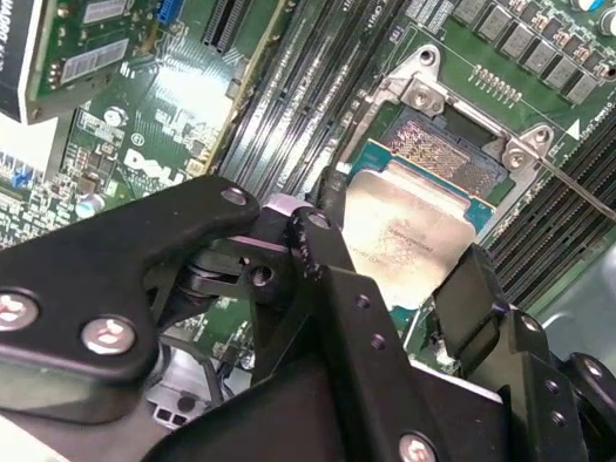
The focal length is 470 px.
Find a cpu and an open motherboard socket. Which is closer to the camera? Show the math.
Cpu: pixel (406, 235), depth ≈ 14.3 cm
Open motherboard socket: pixel (447, 151), depth ≈ 18.7 cm
Compare the depths: 14.3 < 18.7
Answer: cpu
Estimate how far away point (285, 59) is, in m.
0.170
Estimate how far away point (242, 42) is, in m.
0.169
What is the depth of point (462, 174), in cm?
19.2
